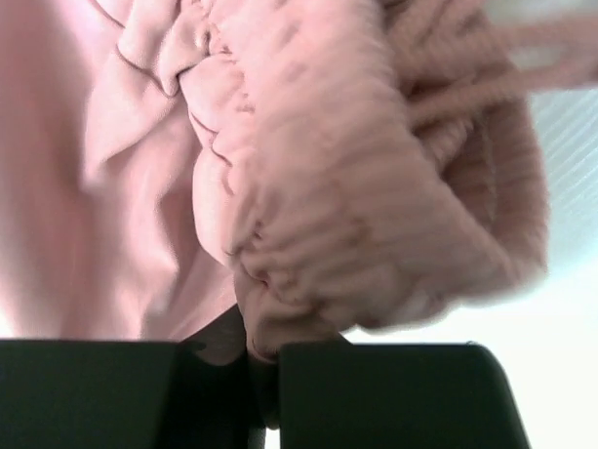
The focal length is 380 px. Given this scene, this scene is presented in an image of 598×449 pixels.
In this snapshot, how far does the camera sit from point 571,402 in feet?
0.644

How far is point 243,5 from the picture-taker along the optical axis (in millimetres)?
102

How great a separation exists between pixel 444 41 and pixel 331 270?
65 mm

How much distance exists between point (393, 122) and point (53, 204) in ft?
0.453

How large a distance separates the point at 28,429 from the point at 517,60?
0.122 metres

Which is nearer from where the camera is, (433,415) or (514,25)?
(433,415)

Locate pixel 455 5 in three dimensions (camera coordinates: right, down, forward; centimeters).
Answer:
(3.9, -5.5, 9.7)

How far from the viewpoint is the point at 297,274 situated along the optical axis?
0.092 m

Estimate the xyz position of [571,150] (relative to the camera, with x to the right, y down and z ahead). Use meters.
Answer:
(0.085, -0.023, 0.120)

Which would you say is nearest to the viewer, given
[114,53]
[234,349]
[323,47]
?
[234,349]

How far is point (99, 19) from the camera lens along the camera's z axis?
12.6 centimetres

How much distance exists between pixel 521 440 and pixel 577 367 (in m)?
0.195

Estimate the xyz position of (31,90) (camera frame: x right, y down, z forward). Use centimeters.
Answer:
(-9.8, -4.9, 13.8)

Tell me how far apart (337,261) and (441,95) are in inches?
2.07

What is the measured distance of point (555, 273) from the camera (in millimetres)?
149

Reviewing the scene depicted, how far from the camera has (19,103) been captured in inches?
5.43

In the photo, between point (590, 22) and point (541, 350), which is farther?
point (541, 350)

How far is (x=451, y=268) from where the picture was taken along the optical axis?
9.5 cm

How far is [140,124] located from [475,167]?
11.1 centimetres

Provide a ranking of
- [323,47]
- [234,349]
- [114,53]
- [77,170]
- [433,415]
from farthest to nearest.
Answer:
[77,170]
[114,53]
[323,47]
[234,349]
[433,415]

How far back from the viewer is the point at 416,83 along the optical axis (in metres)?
0.102

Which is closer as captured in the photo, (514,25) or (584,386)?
(514,25)

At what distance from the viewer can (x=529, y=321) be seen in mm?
166
